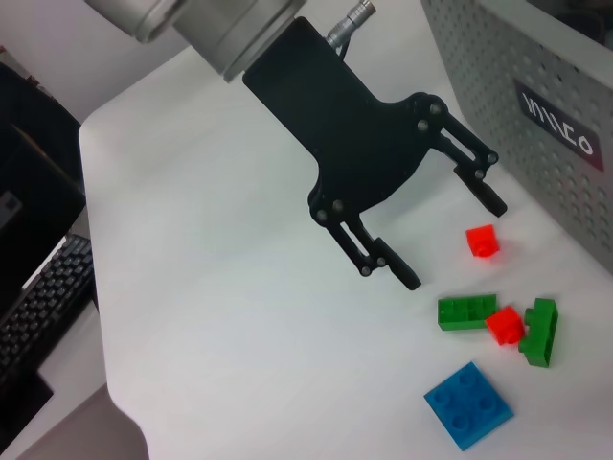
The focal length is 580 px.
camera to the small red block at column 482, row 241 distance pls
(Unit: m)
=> Somewhere near 0.331 metres.
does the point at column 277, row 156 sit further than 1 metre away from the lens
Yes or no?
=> No.
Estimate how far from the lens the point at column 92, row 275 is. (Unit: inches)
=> Estimated at 31.5 inches.
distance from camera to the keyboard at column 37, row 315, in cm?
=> The keyboard at column 37, row 315 sits about 79.0 centimetres away.
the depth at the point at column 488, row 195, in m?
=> It's about 0.330 metres away.
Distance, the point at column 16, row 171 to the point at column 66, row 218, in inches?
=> My estimate is 3.9 inches.
